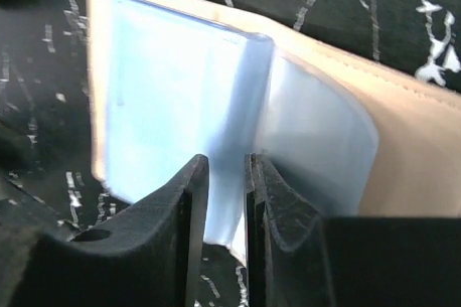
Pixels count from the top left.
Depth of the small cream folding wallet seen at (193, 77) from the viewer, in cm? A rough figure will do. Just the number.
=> 15
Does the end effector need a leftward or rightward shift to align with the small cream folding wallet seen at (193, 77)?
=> left
